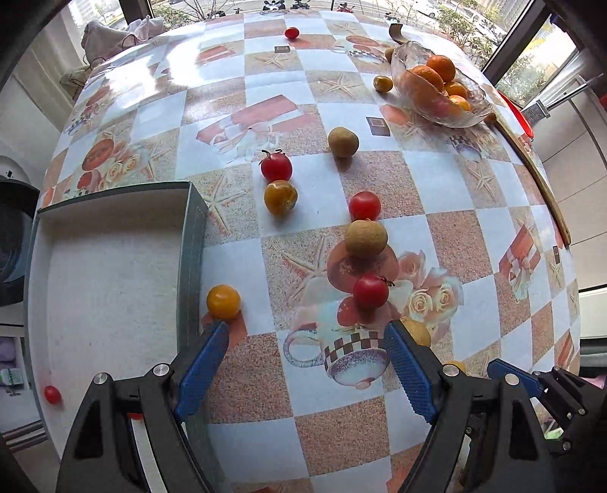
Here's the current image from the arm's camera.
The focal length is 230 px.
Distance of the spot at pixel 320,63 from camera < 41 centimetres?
yes
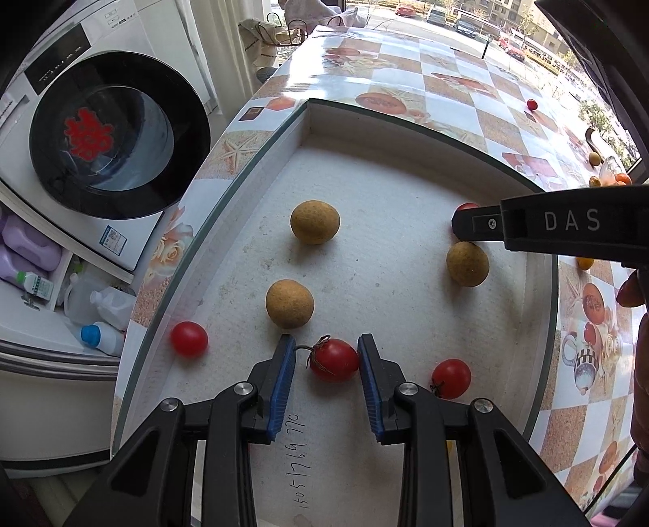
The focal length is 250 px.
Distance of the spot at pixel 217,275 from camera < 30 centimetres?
yes
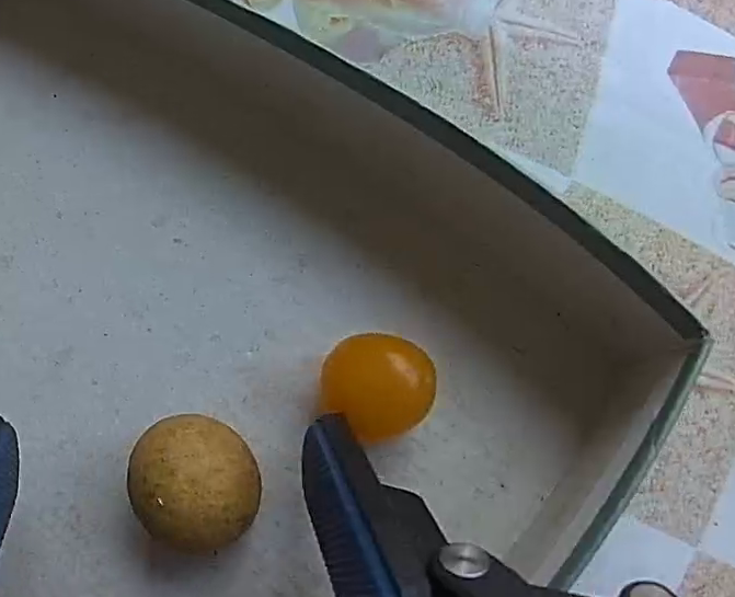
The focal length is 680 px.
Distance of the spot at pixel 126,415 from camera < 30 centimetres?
yes
